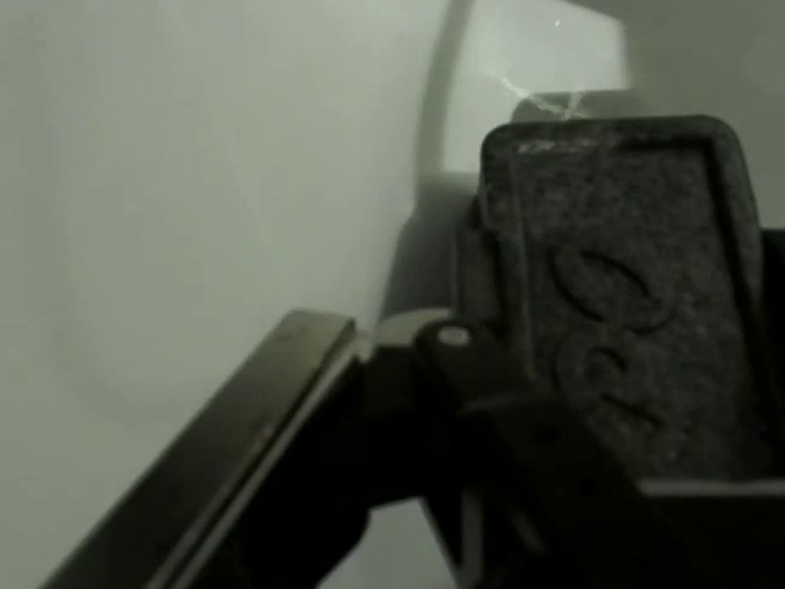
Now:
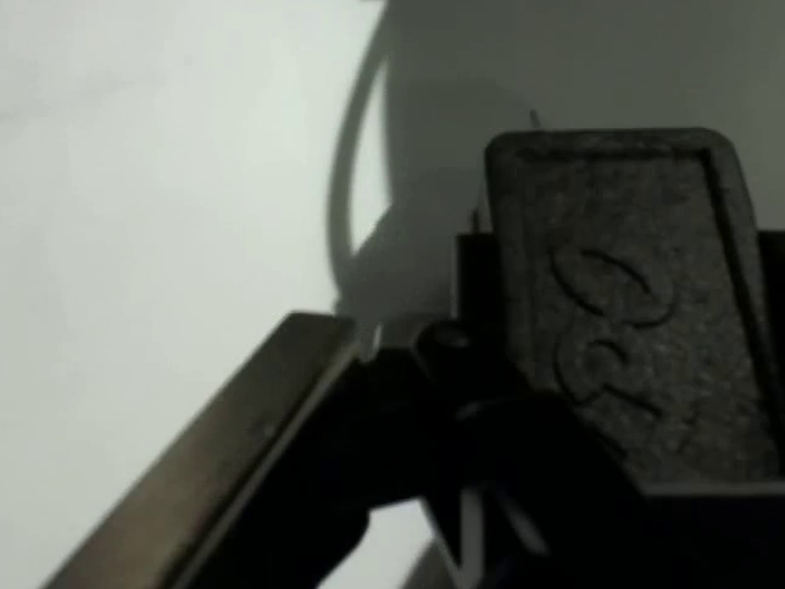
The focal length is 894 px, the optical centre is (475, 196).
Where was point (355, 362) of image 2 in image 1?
on the gripper
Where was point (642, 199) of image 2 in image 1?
moved
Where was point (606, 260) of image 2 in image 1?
moved
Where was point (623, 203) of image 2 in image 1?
moved
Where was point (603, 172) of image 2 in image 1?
moved
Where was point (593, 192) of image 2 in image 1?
moved
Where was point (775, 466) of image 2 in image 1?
on the gripper
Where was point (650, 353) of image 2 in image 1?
moved
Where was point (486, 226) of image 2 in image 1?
on the gripper
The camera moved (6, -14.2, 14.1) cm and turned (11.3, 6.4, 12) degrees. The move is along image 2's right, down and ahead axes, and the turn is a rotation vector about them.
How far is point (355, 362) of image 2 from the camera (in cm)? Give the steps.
Same point in image 1: it moves with the camera, so can't triangulate
Depth by eye ~ 11.9 cm
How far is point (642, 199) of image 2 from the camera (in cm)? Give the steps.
Same point in image 1: it moved, so can't triangulate
Depth by eye ~ 16.2 cm
